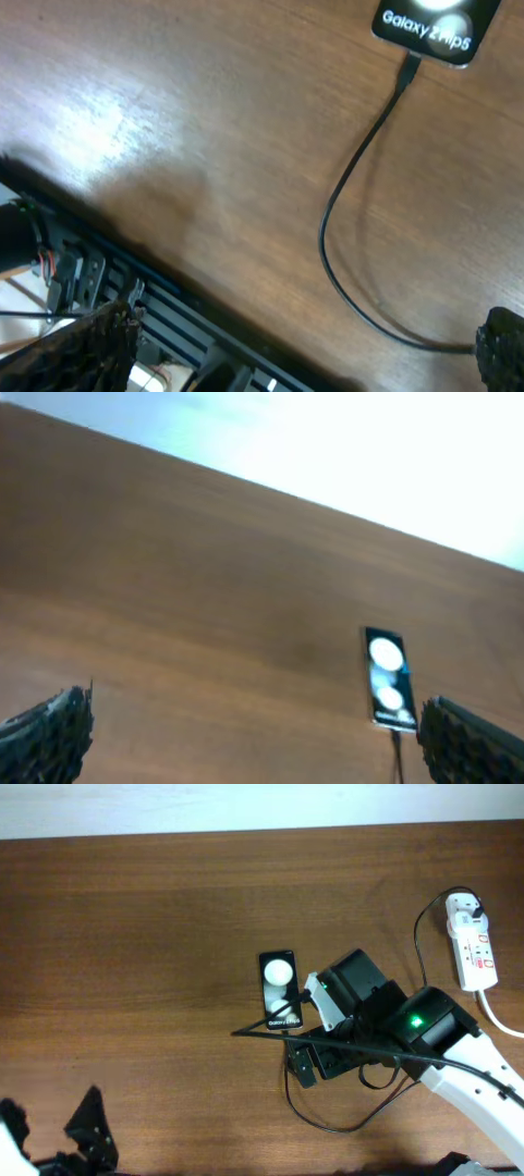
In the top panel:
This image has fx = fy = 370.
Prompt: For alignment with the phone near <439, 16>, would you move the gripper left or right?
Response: right

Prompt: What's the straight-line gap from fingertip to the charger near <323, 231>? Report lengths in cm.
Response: 19.7

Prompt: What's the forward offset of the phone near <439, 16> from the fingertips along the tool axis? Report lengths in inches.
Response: 7.4

